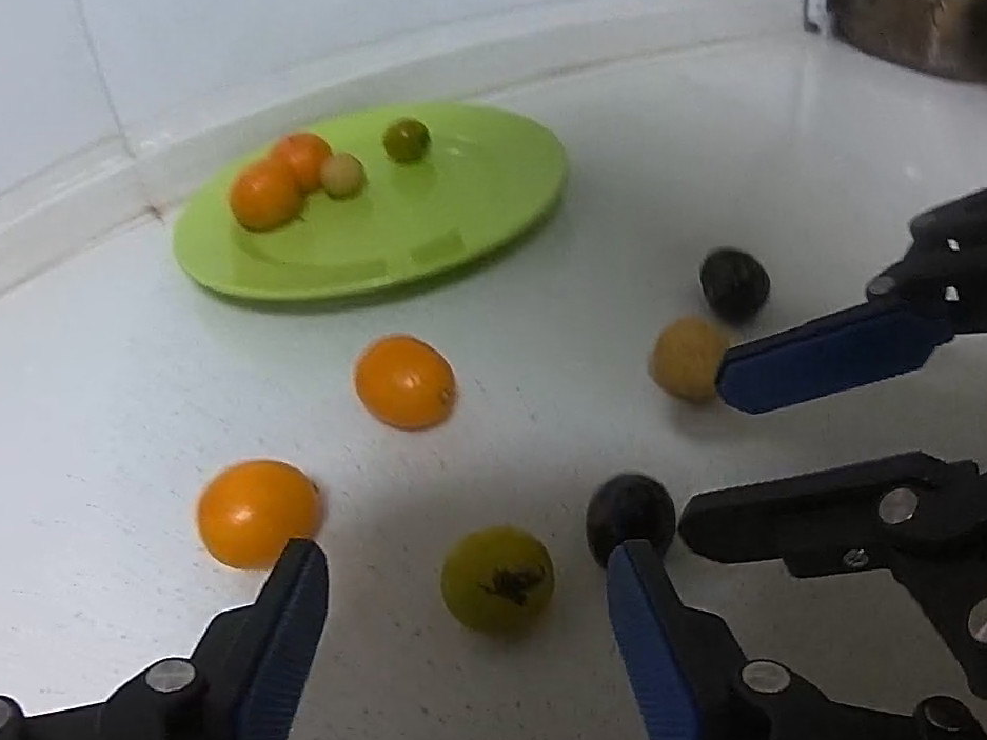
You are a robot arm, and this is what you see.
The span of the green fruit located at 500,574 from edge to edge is 28mm.
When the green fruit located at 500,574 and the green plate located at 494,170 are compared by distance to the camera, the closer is the green fruit.
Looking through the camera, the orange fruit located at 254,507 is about 176mm away.
